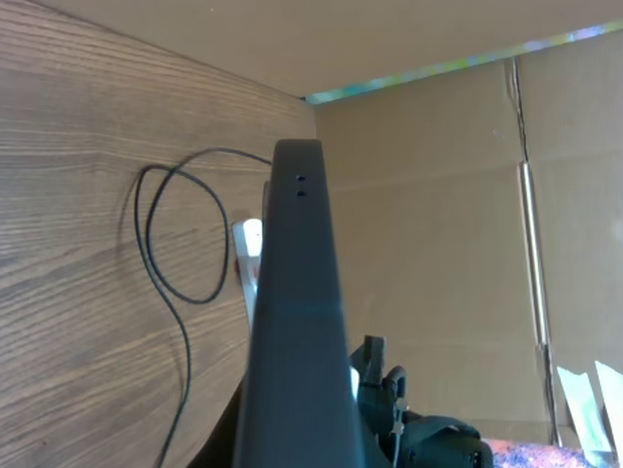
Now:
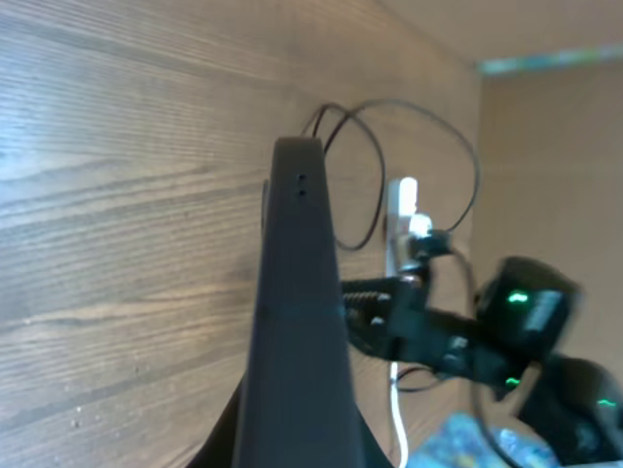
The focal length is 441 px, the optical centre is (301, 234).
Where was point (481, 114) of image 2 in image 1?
[320, 142]
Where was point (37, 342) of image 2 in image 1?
out of view
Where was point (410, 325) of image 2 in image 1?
moved
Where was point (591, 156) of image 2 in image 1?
[417, 166]
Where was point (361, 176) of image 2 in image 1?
[200, 227]
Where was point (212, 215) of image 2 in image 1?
[21, 310]
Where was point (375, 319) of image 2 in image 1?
moved
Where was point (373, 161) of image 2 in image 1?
[212, 210]
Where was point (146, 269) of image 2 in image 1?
out of view
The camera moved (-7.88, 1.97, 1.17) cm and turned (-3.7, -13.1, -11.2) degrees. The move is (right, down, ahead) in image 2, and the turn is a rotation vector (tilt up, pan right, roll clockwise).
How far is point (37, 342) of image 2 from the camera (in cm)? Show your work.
Same point in image 1: out of view, so can't triangulate
Estimated depth ≈ 32.8 cm
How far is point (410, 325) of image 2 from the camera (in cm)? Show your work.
Same point in image 1: it moved, so can't triangulate
Estimated depth ≈ 38.6 cm
